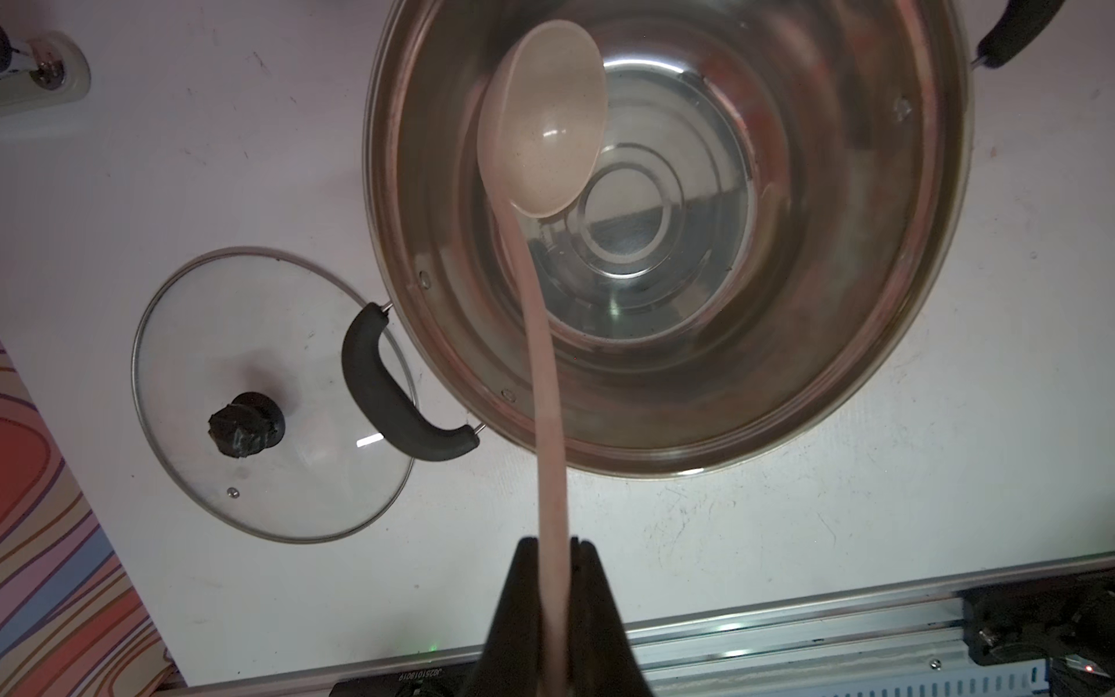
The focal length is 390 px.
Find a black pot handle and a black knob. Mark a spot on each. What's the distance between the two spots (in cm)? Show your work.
Black pot handle: pixel (431, 444), depth ≈ 19.9 cm
Black knob: pixel (250, 424), depth ≈ 29.0 cm
Offset across the image ≈ 16.6 cm
Depth offset = 29.0 - 19.9 = 9.1 cm
Straight-line distance = sqrt(offset across the image^2 + depth offset^2) = sqrt(16.6^2 + 9.1^2) = 18.9 cm
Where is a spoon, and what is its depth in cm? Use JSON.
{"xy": [543, 112], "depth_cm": 21.7}
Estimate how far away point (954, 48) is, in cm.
16.2
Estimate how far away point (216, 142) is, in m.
0.291
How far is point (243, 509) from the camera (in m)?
0.362
